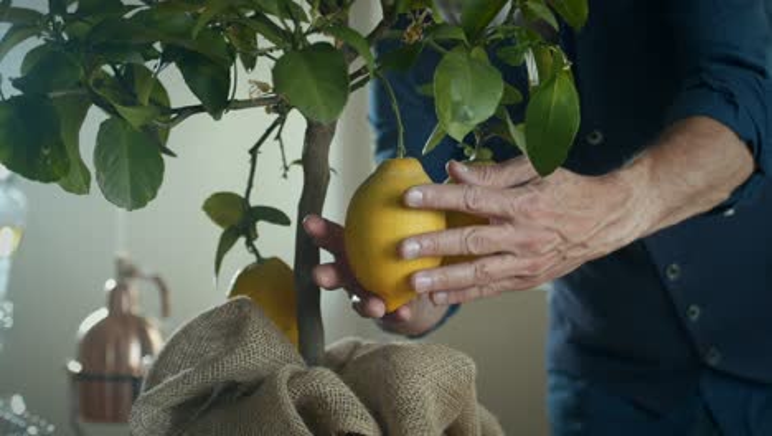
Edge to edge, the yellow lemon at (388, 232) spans 67 millimeters.
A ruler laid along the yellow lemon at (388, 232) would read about 103 millimeters.
